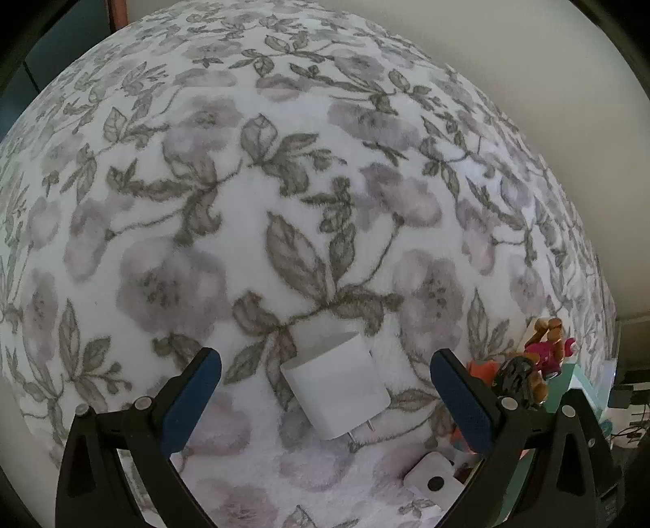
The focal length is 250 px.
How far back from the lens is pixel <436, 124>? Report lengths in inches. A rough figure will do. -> Close to 8 inches.
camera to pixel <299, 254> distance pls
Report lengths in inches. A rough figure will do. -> Looks like 6 inches.
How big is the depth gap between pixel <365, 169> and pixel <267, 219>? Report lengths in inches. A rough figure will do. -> Approximately 1 inch.
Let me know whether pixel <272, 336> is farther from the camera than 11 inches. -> no
